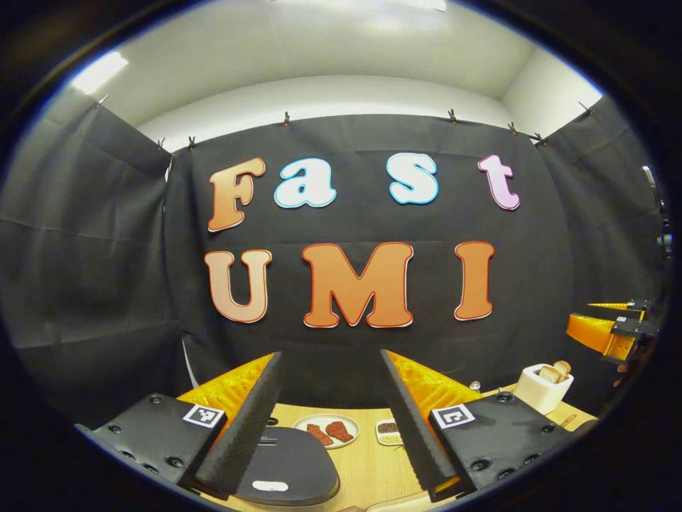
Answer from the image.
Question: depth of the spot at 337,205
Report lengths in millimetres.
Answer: 635

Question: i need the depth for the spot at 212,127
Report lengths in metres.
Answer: 0.772

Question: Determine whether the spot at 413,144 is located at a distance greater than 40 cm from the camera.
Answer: Yes

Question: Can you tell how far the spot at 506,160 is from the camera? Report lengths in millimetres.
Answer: 579

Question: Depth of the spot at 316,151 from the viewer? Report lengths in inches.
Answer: 25.8

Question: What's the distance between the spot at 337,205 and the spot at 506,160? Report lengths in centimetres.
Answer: 64.9

